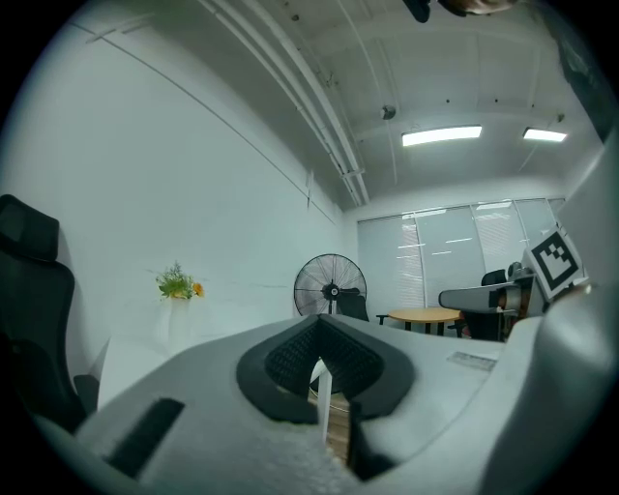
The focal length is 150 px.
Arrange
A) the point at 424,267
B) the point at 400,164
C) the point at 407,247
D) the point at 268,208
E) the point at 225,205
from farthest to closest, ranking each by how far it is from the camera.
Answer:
1. the point at 400,164
2. the point at 407,247
3. the point at 424,267
4. the point at 268,208
5. the point at 225,205

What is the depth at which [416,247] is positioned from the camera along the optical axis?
2.175m

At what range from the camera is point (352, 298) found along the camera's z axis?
2174 millimetres

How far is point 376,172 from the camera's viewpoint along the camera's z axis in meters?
2.838

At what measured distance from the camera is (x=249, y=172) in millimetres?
1017

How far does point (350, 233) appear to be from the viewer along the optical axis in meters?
2.776

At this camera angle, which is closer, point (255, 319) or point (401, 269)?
point (255, 319)

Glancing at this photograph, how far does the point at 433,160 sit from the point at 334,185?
223.9cm

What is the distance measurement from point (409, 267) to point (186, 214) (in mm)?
2804

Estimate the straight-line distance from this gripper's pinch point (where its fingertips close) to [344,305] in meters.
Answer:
2.102

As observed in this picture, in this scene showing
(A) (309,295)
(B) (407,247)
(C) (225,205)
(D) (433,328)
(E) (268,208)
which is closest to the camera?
(C) (225,205)

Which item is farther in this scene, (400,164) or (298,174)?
(400,164)

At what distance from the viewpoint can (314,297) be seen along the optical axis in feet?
4.707

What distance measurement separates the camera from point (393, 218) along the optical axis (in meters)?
2.478

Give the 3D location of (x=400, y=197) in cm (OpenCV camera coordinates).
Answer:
(170.3, -93.7, 246.6)

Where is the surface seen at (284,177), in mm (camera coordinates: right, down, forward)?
(-277, -713, 1406)

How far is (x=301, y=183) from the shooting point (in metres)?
1.682

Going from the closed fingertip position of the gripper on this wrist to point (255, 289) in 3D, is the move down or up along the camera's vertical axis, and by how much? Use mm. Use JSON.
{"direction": "down", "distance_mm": 253}

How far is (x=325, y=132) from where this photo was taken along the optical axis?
142.2cm

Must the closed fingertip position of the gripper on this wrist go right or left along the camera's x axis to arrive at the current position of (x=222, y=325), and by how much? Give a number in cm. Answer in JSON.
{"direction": "left", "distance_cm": 53.2}

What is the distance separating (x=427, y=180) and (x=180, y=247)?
11.845 feet

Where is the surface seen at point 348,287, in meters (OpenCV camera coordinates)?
(0.396, 0.442, 1.510)

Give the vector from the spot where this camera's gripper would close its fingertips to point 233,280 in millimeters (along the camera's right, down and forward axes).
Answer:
(-497, 162, 729)

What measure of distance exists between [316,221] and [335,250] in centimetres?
66.7

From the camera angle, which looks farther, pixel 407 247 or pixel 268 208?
pixel 407 247

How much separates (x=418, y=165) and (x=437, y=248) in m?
1.784

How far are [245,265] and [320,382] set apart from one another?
0.822 metres
